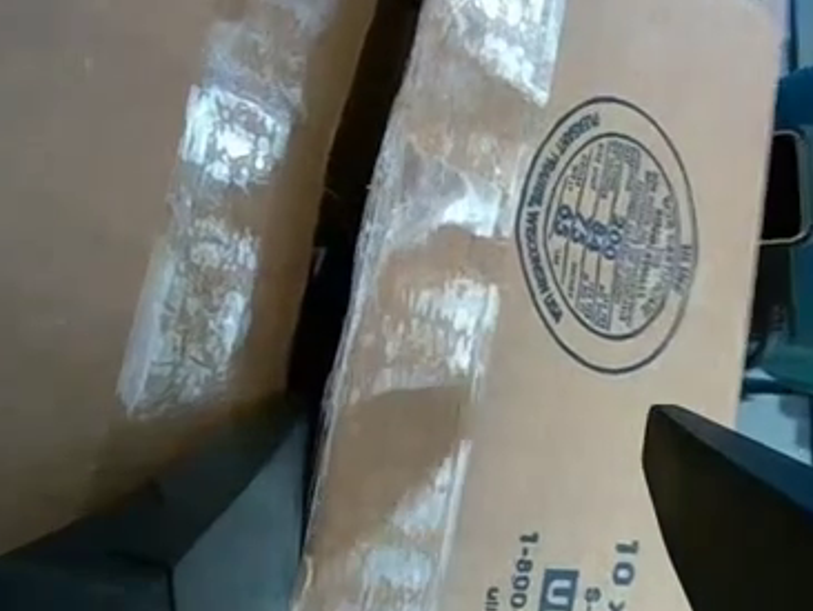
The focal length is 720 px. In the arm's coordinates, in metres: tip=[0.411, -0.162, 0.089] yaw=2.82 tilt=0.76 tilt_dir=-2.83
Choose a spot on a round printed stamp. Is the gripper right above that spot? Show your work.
Round printed stamp: pixel (609, 249)
Going straight down, the gripper lands at: (441, 433)
Offset right in the picture: about 0.043 m
Offset up in the picture: about 0.034 m
Picture right, in the arm's axes = (cos(yaw), sin(yaw)) = (cos(2.82), sin(2.82)) = (-0.949, 0.316)
Picture up, in the arm's axes = (-sin(yaw), cos(yaw)) = (-0.316, -0.949)
Move = offset right * picture right + offset up * picture up = 0.043 * (-0.949, 0.316) + 0.034 * (-0.316, -0.949) = (-0.052, -0.019) m
Target = tip + move = (0.411, -0.162) + (-0.052, -0.019) = (0.359, -0.181) m
Distance to move = sqrt((-0.052)^2 + (-0.019)^2) = 0.055 m
Lined up (within 0.02 m)? 0.055 >= 0.02, so no
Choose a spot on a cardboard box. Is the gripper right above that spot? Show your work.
Cardboard box: pixel (554, 276)
Going straight down, the gripper lands at: (441, 433)
Offset right in the picture: about 0.027 m
Offset up in the picture: about 0.028 m
Picture right, in the arm's axes = (cos(yaw), sin(yaw)) = (cos(2.82), sin(2.82)) = (-0.949, 0.316)
Picture up, in the arm's axes = (-sin(yaw), cos(yaw)) = (-0.316, -0.949)
Move = offset right * picture right + offset up * picture up = 0.027 * (-0.949, 0.316) + 0.028 * (-0.316, -0.949) = (-0.034, -0.018) m
Target = tip + move = (0.411, -0.162) + (-0.034, -0.018) = (0.377, -0.180) m
Distance to move = sqrt((-0.034)^2 + (-0.018)^2) = 0.038 m
Lined up (within 0.02 m)? 0.038 >= 0.02, so no
